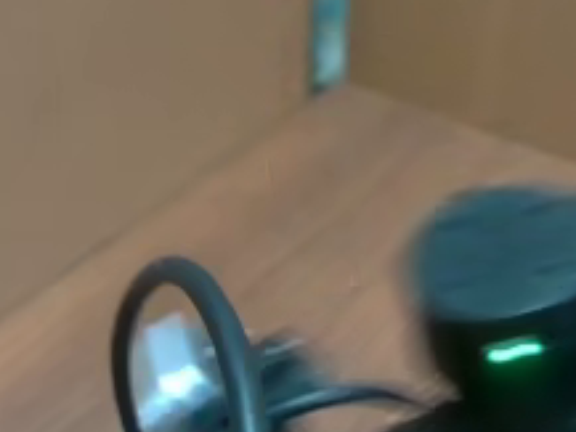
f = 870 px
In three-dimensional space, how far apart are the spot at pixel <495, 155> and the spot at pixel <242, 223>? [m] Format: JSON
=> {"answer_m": 0.328}
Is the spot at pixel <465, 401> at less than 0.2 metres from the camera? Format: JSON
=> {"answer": false}
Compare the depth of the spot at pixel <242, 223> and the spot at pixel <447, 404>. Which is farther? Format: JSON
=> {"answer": "spot at pixel <242, 223>"}
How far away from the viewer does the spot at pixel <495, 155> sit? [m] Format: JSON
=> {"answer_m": 1.060}
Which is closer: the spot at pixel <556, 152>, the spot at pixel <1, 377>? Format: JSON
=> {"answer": "spot at pixel <1, 377>"}
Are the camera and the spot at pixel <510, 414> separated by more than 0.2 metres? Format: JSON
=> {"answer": true}
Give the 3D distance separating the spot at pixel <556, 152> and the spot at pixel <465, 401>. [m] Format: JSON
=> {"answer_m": 0.837}
